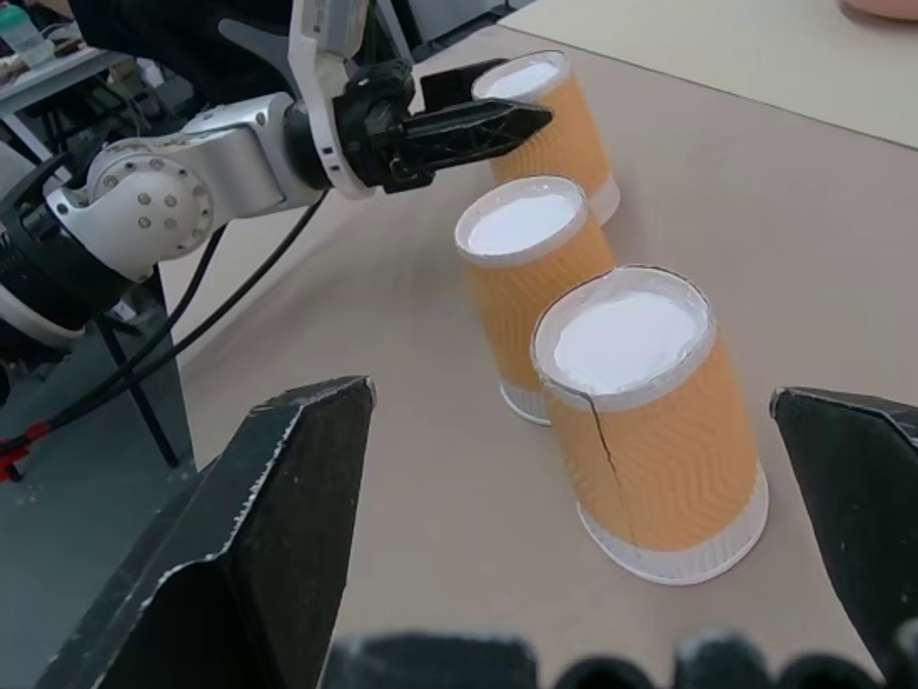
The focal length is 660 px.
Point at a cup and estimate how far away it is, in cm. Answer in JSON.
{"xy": [643, 397], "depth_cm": 17.3}
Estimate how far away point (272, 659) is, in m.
0.064
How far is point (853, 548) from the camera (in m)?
0.082
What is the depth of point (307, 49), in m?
0.315
